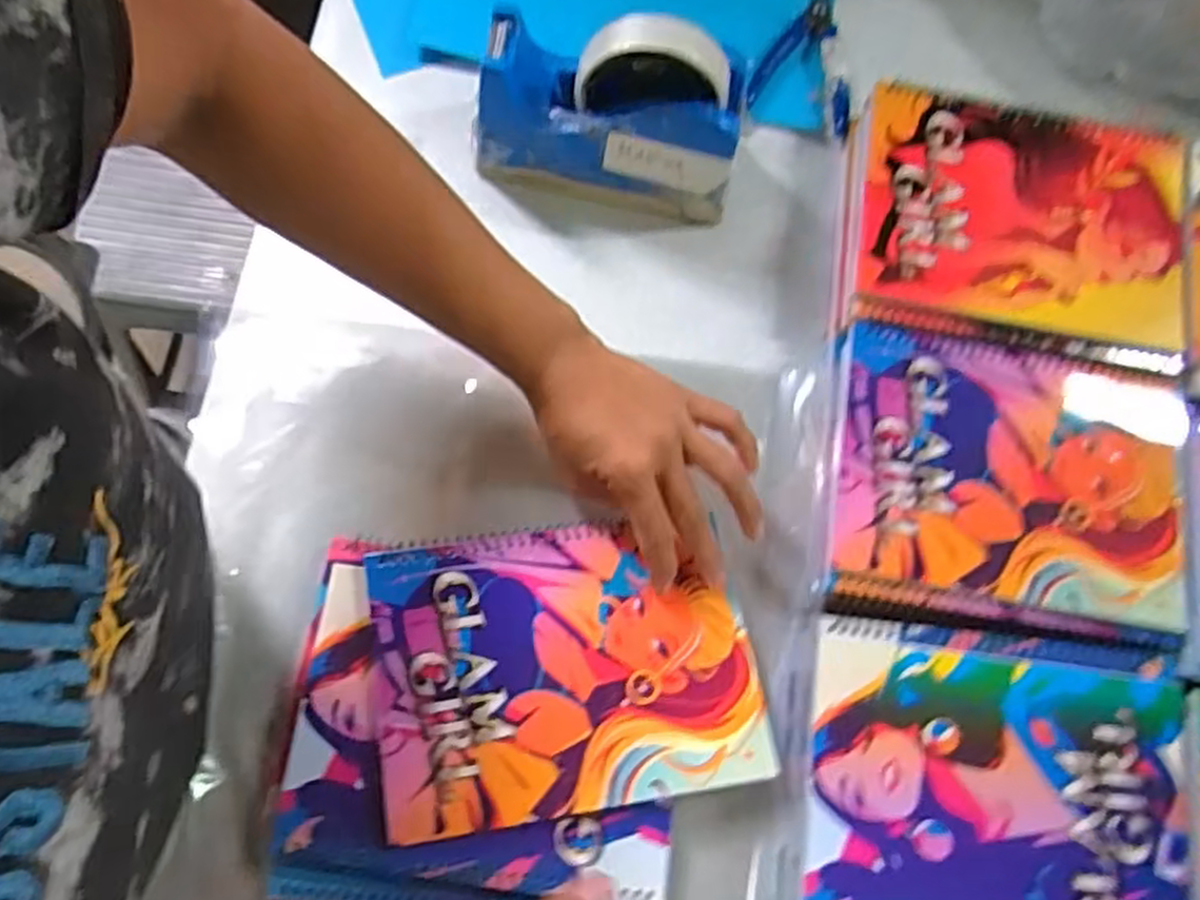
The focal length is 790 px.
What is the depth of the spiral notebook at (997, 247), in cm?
47.3
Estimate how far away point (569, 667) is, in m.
0.409
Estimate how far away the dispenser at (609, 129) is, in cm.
45.9
